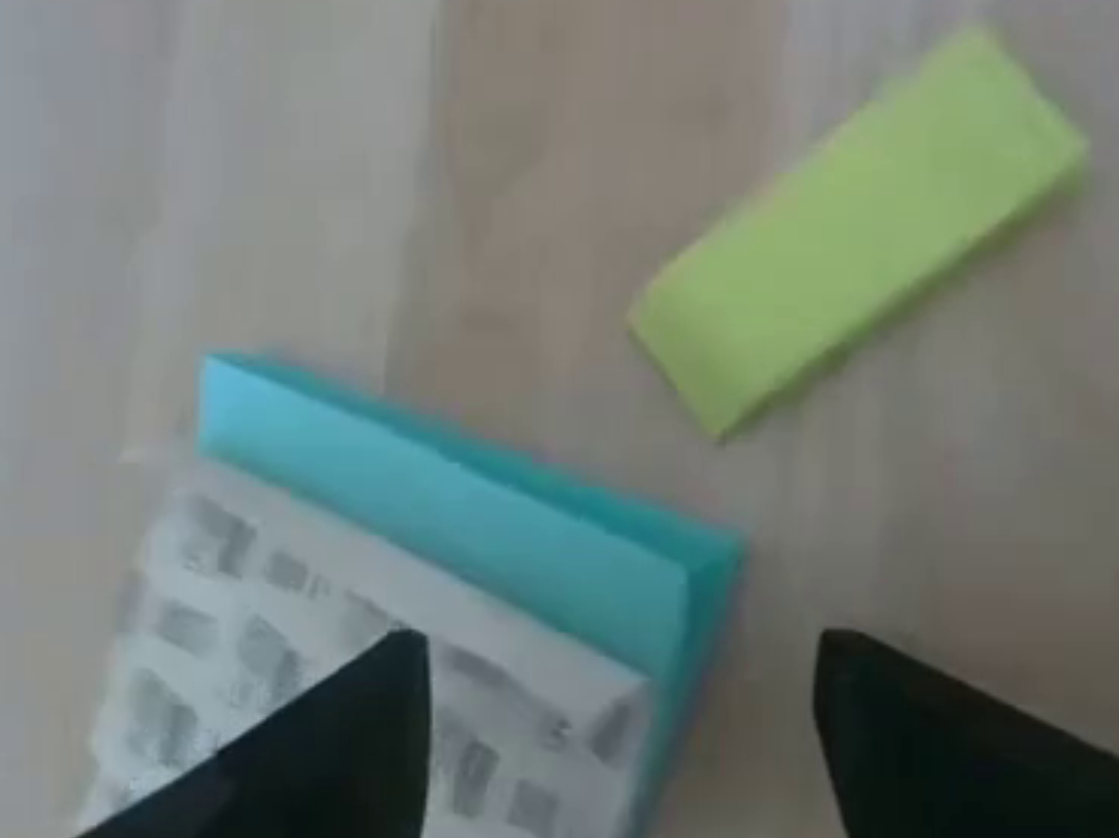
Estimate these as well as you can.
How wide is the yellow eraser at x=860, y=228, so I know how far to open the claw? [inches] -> 0.8 inches
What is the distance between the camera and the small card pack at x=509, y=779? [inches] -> 4.5 inches
